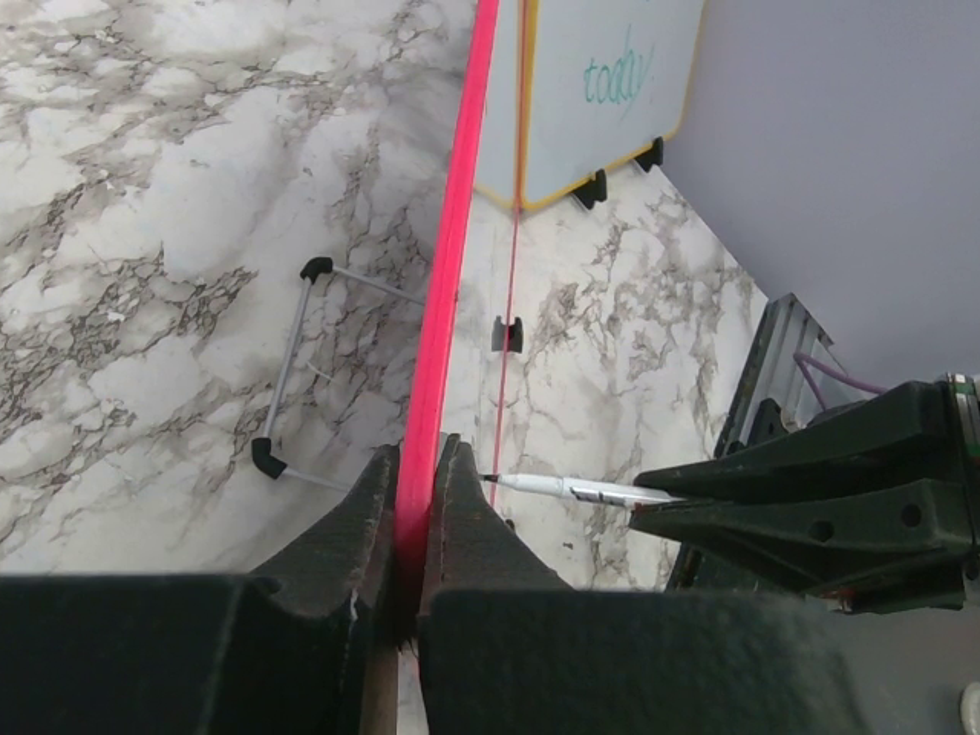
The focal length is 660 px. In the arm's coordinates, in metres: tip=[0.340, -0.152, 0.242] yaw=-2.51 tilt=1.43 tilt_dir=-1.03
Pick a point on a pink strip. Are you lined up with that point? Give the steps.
Pink strip: at (443, 287)
Going straight down, the gripper lands at: (186, 619)
Error right in the image ≈ -0.011 m, ignoring height (the point only appears right of the landing spot because of the viewpoint)
Error up in the image ≈ 0.024 m
Image right, in the arm's axes = (cos(yaw), sin(yaw)) = (cos(-2.51), sin(-2.51)) = (-0.807, -0.590)
Image up, in the arm's axes = (-sin(yaw), cos(yaw)) = (0.590, -0.807)
Move = error right × image right + error up × image up = -0.011 × (-0.807, -0.590) + 0.024 × (0.590, -0.807) = (0.023, -0.013) m
New position = tip + move = (0.340, -0.152) + (0.023, -0.013) = (0.363, -0.165) m
Length of the move = √(0.023² + (-0.013)²) = 0.026 m
Lined up (within 0.02 m)? 0.026 ≥ 0.02, so no
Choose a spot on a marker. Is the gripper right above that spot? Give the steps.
Marker: at (587, 490)
Going straight down, the gripper lands at: (186, 619)
Error right in the image ≈ 0.135 m
Error up in the image ≈ 0.045 m
Image right, in the arm's axes = (cos(yaw), sin(yaw)) = (cos(-2.51), sin(-2.51)) = (-0.807, -0.590)
Image up, in the arm's axes = (-sin(yaw), cos(yaw)) = (0.590, -0.807)
Move = error right × image right + error up × image up = 0.135 × (-0.807, -0.590) + 0.045 × (0.590, -0.807) = (-0.082, -0.116) m
New position = tip + move = (0.340, -0.152) + (-0.082, -0.116) = (0.258, -0.268) m
Length of the move = √((-0.082)² + (-0.116)²) = 0.142 m
Lined up (within 0.02 m)? 0.142 ≥ 0.02, so no
